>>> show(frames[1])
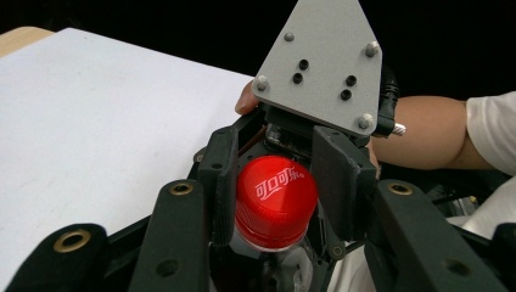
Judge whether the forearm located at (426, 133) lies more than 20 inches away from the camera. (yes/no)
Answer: No.
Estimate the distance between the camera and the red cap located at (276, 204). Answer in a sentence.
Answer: It's about 4.0 inches away.
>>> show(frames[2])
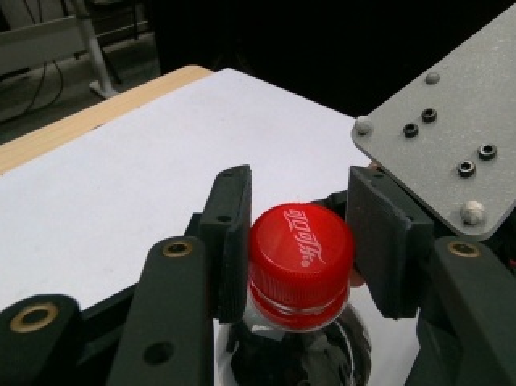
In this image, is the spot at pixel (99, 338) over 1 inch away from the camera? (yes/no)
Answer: Yes.
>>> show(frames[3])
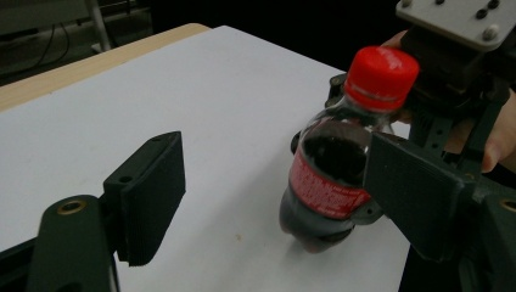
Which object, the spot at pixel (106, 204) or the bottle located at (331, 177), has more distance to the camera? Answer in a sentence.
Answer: The bottle located at (331, 177) is farther.
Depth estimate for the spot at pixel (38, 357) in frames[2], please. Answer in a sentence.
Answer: It's about 2.0 inches away.
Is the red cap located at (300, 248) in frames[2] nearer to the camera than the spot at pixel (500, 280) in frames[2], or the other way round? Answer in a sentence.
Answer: The spot at pixel (500, 280) in frames[2] is in front.
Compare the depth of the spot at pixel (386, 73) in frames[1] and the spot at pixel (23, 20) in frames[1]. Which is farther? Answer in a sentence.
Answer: The spot at pixel (23, 20) in frames[1] is more distant.
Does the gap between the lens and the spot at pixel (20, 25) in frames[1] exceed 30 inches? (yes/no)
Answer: Yes.
